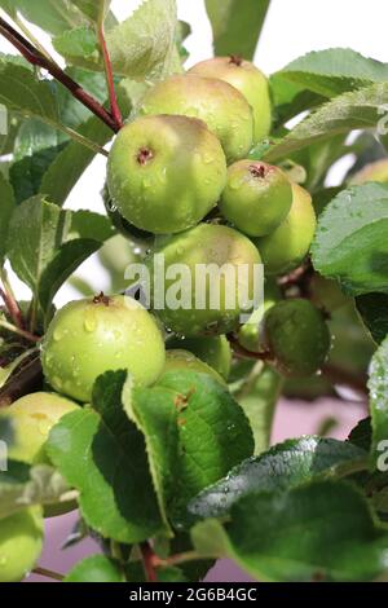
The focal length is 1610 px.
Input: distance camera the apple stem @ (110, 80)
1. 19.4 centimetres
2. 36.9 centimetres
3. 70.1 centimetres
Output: 3
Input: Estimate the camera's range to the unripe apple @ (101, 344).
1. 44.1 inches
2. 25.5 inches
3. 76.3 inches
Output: 2
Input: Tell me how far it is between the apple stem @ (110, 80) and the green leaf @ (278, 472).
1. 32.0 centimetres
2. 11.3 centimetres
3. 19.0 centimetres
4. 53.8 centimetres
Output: 3
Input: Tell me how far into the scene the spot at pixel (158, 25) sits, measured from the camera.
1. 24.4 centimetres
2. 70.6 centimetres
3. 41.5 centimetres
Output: 2
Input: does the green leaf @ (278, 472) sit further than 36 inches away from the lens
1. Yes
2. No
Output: 2
